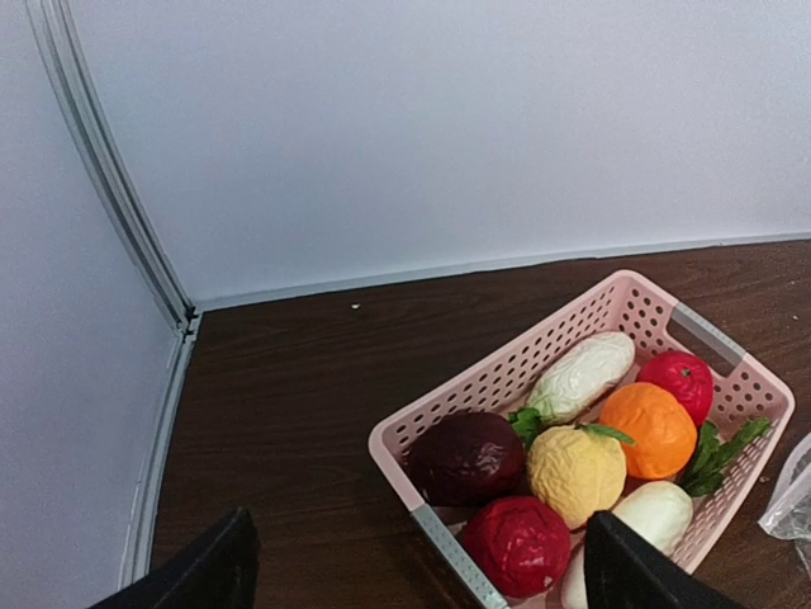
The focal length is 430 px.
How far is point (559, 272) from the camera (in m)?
0.505
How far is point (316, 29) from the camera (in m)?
0.335
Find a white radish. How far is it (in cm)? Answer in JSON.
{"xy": [596, 364], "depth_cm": 34.1}
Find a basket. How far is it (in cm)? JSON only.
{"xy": [626, 301], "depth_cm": 38.1}
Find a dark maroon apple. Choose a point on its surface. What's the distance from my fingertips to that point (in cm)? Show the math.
Where the fingertips would meet: pixel (420, 538), depth ≈ 9.3 cm
Dark maroon apple: pixel (465, 462), depth ≈ 27.0 cm
Ahead = object depth - fingertip depth = 27.0 - 9.3 = 17.7 cm
Right of the fingertips ≈ 3.2 cm
Down from the fingertips ≈ 4.3 cm
Total distance = sqrt(ahead^2 + right^2 + down^2) = sqrt(17.7^2 + 3.2^2 + 4.3^2) = 18.5 cm
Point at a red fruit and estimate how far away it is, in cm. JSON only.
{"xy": [516, 539], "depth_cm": 23.0}
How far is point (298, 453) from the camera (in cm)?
35.7
